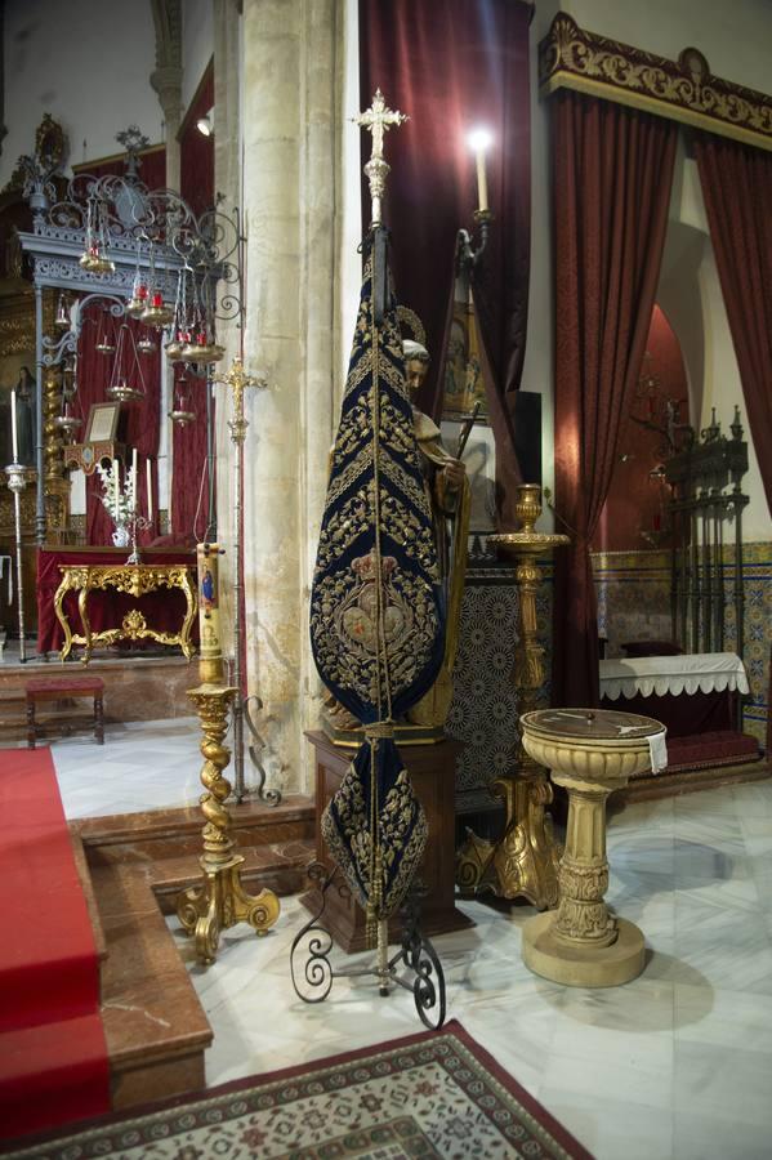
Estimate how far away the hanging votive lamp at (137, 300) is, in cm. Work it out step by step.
Endpoints: (143, 280), (132, 318)
Physical span ≈ 25.7 cm
Span in pixels = √((143 − 132)² + (318 − 280)²) = 40 px
Focal length ≈ 780 px
Distance from the camera = focal length × physical span / span in pixels = 780 × 25.7 / 40 = 501.1 cm
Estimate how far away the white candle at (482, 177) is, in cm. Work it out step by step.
Endpoints: (480, 150), (483, 212)
Physical span ≈ 30.2 cm
Span in pixels = √((483 − 480)² + (212 − 150)²) = 62 px
Distance from the camera = focal length × physical span / span in pixels = 780 × 30.2 / 62 = 379.9 cm
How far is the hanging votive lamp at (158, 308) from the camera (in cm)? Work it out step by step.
Endpoints: (158, 290), (146, 325)
Physical span ≈ 22.4 cm
Span in pixels = √((158 − 146)² + (325 − 290)²) = 37 px
Distance from the camera = focal length × physical span / span in pixels = 780 × 22.4 / 37 = 472.2 cm
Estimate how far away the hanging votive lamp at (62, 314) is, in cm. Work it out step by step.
Endpoints: (63, 294), (61, 330)
Physical span ≈ 39.1 cm
Span in pixels = √((63 − 61)² + (330 − 294)²) = 36 px
Distance from the camera = focal length × physical span / span in pixels = 780 × 39.1 / 36 = 847.2 cm
